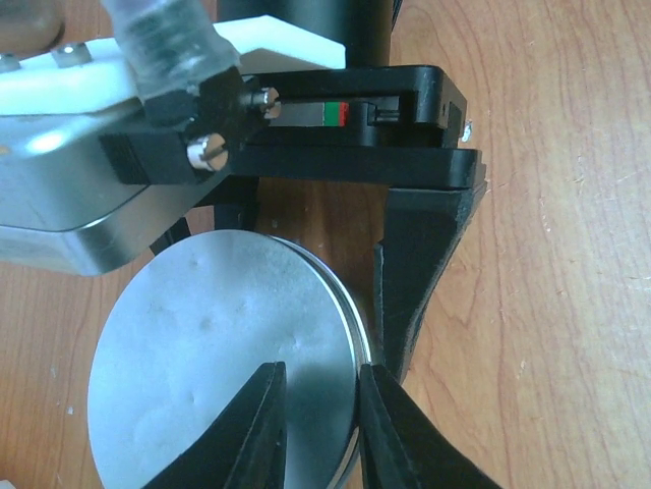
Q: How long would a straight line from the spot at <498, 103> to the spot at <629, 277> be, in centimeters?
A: Approx. 8.4 centimeters
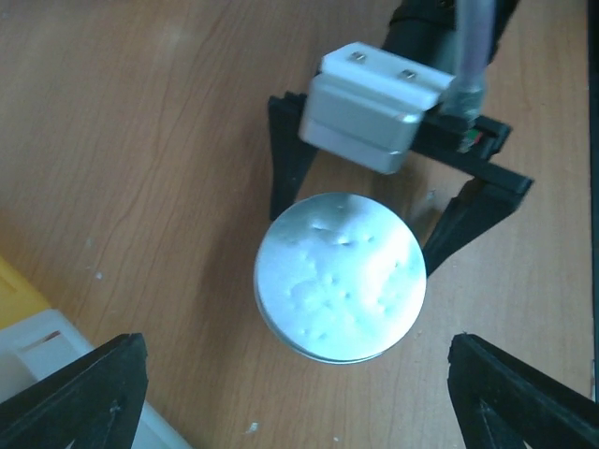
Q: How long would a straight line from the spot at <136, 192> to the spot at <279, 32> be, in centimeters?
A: Approx. 17.3 centimeters
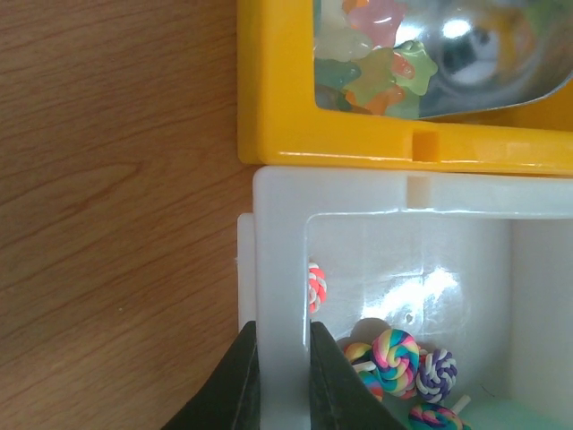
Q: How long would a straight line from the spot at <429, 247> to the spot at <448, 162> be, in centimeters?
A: Approx. 9.8 centimeters
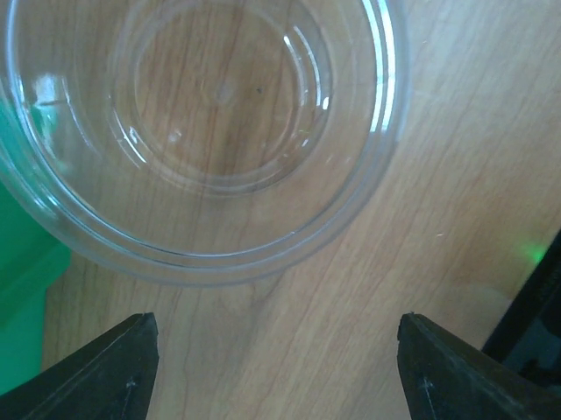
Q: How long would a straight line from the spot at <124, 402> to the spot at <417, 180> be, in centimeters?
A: Approx. 12.3 centimeters
